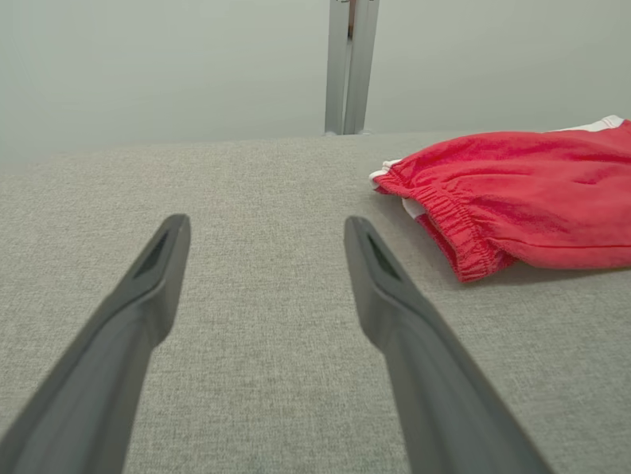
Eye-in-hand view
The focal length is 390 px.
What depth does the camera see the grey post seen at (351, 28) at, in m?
0.647 m
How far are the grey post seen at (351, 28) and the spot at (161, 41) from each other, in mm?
324 mm
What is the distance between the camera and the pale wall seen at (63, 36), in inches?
22.5 in
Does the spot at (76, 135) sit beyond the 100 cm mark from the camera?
nope
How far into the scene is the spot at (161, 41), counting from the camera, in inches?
23.8 in
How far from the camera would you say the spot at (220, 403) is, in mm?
189 mm
